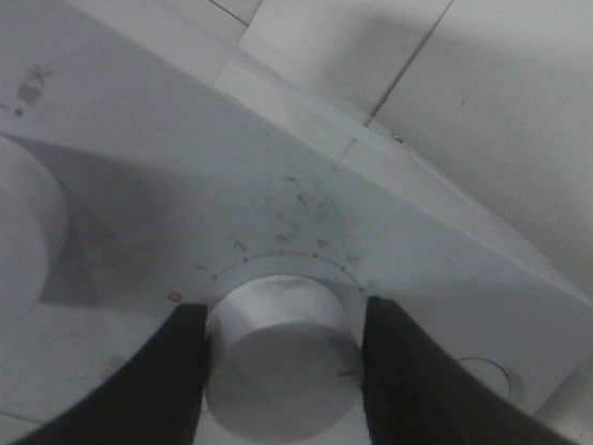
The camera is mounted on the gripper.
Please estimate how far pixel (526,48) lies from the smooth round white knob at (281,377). roughly 25.0 centimeters
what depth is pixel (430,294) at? roughly 13.8 centimeters
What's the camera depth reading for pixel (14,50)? roughly 9.4 centimeters
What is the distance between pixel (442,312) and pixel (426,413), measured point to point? roughly 6.7 centimeters
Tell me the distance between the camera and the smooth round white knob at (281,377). roughly 11.4 centimeters
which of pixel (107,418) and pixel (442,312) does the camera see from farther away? pixel (442,312)
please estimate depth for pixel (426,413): roughly 7.9 centimeters
